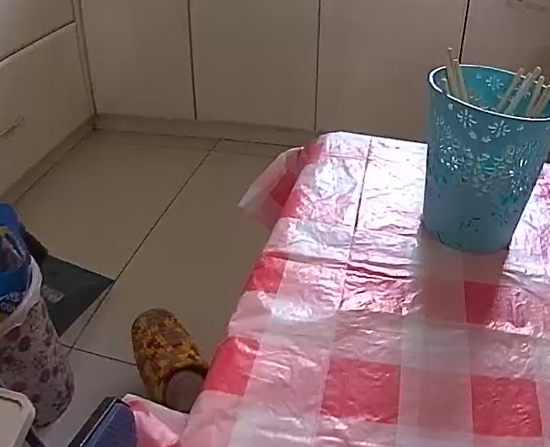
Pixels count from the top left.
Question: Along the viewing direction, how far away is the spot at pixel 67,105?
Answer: ~1511 mm.

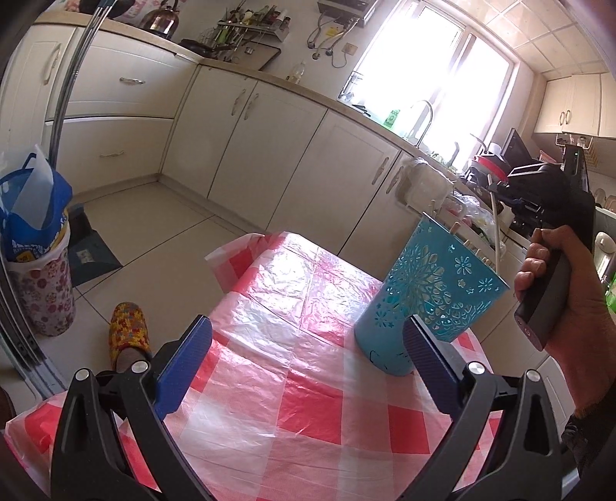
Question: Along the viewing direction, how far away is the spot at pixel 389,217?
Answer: ~1048 mm.

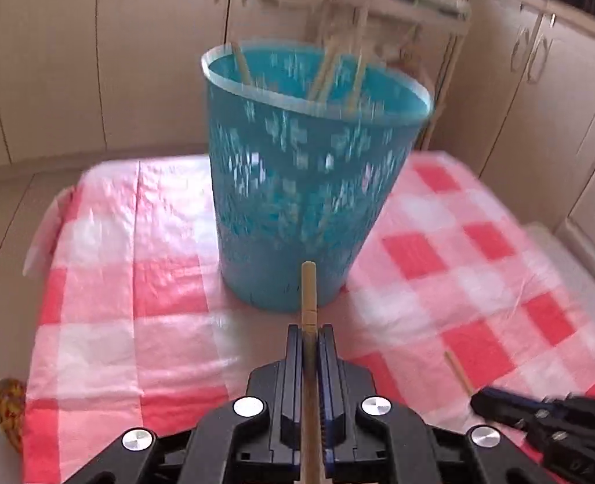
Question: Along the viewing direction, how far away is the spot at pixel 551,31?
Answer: ~640 mm.

